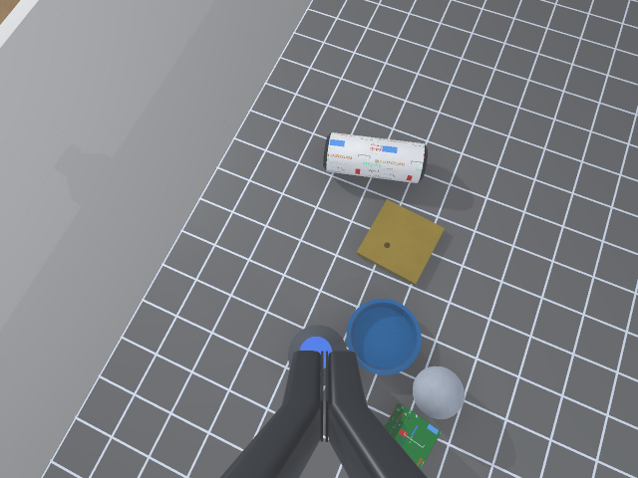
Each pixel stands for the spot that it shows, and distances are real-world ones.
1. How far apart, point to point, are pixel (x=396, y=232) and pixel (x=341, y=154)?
125 mm
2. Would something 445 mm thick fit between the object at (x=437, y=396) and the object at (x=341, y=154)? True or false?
false
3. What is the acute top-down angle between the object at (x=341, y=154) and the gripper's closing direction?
9 degrees
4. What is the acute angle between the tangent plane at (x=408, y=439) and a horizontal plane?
0 degrees
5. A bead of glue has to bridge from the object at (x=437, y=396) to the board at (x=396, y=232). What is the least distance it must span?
102 mm
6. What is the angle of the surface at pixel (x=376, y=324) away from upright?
90 degrees
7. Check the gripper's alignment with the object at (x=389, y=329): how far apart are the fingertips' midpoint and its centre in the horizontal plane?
75 mm
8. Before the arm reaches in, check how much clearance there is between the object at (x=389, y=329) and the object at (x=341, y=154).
161 mm
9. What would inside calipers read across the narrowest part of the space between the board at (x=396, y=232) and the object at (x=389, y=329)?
35 mm
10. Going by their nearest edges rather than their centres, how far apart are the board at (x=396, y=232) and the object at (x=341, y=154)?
26 mm
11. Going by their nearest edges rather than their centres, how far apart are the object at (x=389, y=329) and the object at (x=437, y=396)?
13 mm
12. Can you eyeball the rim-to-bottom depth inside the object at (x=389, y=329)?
14 mm
